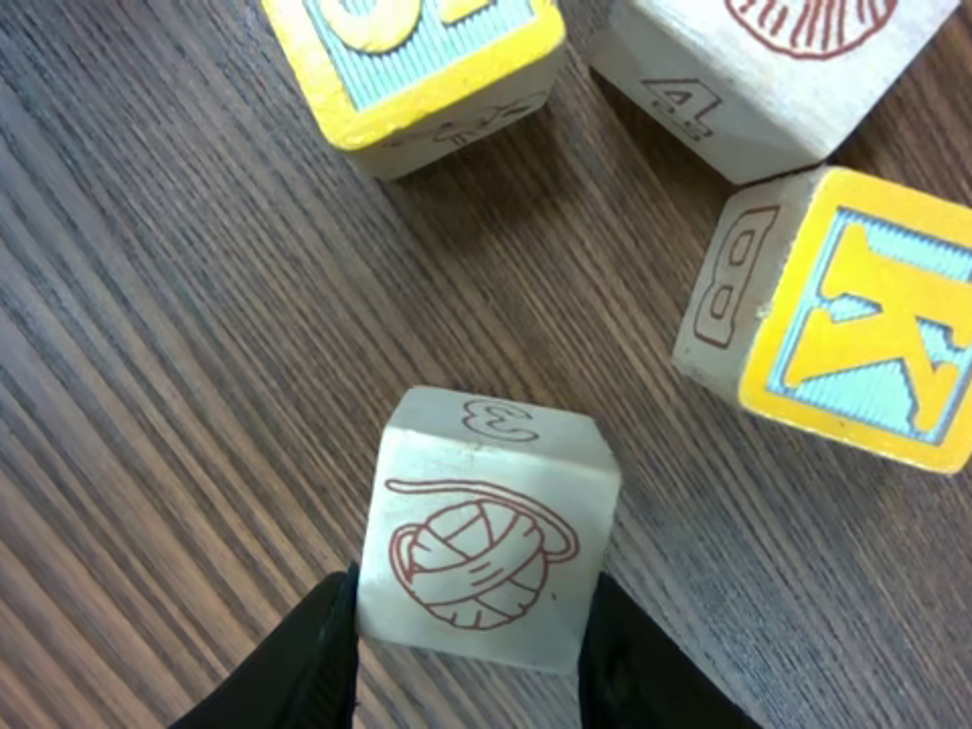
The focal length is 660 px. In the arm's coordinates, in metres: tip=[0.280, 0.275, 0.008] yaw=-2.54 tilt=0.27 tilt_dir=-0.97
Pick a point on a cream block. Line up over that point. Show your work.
Cream block: at (487, 531)
Going straight down, the gripper lands at: (468, 603)
Error right in the picture ≈ 0.002 m
Error up in the picture ≈ 0.014 m
Picture right, in the arm's axes = (cos(yaw), sin(yaw)) = (cos(-2.54), sin(-2.54)) = (-0.824, -0.566)
Picture up, in the arm's axes = (-sin(yaw), cos(yaw)) = (0.566, -0.824)
Move = error right × picture right + error up × picture up = 0.002 × (-0.824, -0.566) + 0.014 × (0.566, -0.824) = (0.006, -0.013) m
New position = tip + move = (0.280, 0.275) + (0.006, -0.013) = (0.286, 0.262) m
Distance to move = √(0.006² + (-0.013)²) = 0.014 m
Lined up already (within 0.02 m)? 0.014 < 0.02, so yes
